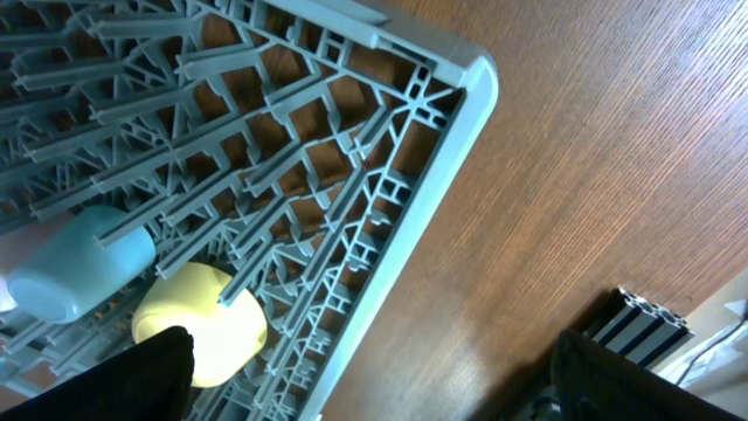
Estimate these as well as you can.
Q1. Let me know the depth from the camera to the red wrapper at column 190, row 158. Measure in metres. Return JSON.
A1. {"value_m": null}

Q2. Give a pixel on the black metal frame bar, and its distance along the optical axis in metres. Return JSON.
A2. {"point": [649, 322], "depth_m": 0.292}

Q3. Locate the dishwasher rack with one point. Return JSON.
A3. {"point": [444, 176]}

